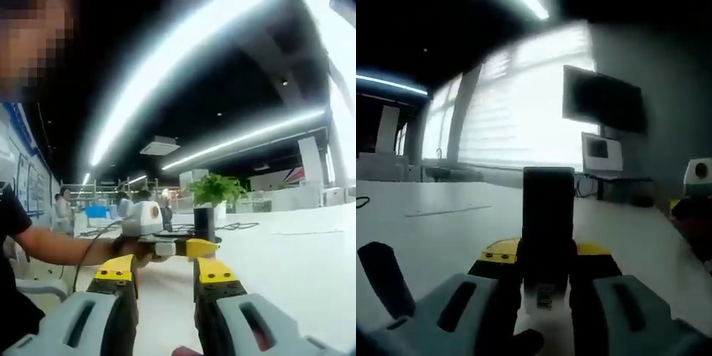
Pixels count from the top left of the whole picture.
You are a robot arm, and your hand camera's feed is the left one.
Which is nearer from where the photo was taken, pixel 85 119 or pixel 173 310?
pixel 173 310

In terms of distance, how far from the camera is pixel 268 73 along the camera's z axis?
1.860 meters

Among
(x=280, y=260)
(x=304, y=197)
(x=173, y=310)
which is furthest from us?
(x=304, y=197)

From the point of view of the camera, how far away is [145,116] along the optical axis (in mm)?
3103

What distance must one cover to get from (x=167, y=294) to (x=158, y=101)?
3011 mm

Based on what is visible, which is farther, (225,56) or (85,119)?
(85,119)

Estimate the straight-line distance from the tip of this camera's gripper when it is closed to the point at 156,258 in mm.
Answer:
167

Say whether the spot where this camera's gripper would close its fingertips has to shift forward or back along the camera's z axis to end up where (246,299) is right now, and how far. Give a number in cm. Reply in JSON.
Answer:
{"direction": "back", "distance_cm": 7.8}

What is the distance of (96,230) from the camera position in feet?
2.751

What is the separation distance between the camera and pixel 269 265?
243mm

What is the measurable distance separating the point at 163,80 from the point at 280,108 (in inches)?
101.78

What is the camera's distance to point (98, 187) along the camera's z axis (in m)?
5.105

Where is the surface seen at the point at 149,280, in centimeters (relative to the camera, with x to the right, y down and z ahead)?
(-5.3, 19.8, 25.1)

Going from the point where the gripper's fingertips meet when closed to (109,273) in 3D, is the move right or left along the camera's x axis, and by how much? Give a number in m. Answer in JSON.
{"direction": "left", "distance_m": 0.045}

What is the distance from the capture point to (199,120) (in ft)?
11.198

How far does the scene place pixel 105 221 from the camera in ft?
3.933

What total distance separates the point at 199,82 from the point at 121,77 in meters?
1.271

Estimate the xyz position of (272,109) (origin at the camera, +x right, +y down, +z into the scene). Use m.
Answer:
(2.140, -1.549, 2.853)

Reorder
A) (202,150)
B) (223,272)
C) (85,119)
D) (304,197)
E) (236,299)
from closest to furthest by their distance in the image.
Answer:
(236,299)
(223,272)
(304,197)
(85,119)
(202,150)

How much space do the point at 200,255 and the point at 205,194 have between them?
0.763 meters

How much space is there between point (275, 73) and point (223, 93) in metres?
1.091

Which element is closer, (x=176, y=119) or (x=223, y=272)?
(x=223, y=272)

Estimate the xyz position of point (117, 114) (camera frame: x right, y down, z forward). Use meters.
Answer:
(-1.197, -1.284, 2.795)

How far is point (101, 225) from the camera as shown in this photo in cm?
100.4

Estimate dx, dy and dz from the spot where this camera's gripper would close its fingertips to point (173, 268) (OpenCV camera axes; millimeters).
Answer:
(-15, 144, 186)

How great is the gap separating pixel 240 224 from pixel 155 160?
4902 mm

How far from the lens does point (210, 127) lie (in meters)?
3.736
